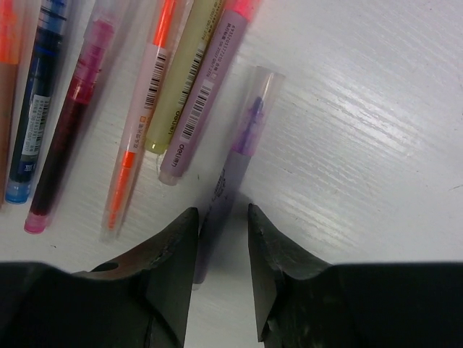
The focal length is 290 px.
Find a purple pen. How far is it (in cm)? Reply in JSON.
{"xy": [268, 83], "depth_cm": 13.1}
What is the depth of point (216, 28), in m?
0.121
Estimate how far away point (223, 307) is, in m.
0.168
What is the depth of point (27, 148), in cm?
13.3
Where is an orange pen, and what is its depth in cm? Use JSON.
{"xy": [169, 11], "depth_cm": 11.9}
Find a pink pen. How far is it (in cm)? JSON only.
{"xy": [240, 11], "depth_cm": 11.7}
